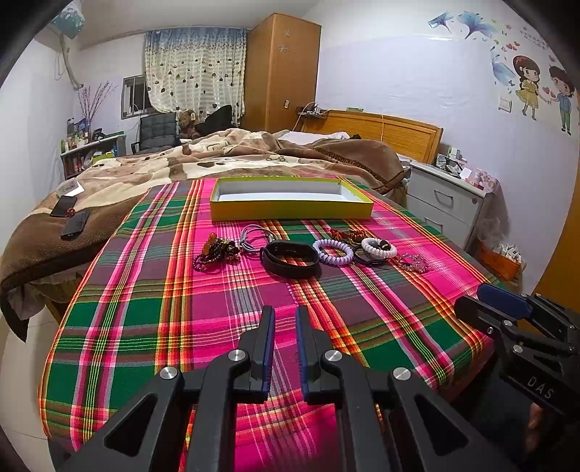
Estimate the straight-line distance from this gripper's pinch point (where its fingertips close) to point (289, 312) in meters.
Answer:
0.066

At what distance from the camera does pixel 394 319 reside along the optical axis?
191 millimetres

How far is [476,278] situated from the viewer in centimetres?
25.8

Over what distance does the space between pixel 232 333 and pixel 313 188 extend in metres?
0.401

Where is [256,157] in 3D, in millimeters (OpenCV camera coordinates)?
(-166, -507, 1094)

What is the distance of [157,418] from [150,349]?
0.414 feet

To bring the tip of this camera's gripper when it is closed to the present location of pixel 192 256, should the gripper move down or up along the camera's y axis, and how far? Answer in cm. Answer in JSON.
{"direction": "up", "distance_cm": 3.1}

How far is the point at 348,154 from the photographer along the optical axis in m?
1.067

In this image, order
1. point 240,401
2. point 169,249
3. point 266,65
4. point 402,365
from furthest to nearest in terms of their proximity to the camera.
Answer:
point 266,65 > point 169,249 > point 402,365 > point 240,401

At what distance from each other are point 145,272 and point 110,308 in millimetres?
64

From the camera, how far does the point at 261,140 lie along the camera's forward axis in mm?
1385

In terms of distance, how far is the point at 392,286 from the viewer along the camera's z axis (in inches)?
9.24

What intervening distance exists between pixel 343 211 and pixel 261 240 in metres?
0.162

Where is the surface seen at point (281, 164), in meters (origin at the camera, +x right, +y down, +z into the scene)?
(-0.027, -0.428, 1.013)

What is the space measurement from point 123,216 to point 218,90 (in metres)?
2.562

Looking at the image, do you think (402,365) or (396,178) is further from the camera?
(396,178)

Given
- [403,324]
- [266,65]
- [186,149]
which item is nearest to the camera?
[403,324]

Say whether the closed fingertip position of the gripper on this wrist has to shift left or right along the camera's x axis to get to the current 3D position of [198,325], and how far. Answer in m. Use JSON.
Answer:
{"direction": "left", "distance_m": 0.075}

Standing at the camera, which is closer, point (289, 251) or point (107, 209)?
point (289, 251)

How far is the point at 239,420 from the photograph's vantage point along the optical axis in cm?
10.9

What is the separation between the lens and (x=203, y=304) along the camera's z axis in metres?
0.192

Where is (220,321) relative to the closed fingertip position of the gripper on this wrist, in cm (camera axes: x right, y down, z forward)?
(-5.7, 2.3, 4.8)

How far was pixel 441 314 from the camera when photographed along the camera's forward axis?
19.5 cm

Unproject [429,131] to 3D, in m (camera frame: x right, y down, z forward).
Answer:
(0.899, -0.769, 1.040)

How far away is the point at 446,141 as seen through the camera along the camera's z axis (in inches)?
40.16

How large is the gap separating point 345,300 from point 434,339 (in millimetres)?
100

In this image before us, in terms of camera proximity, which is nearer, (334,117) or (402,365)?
(402,365)
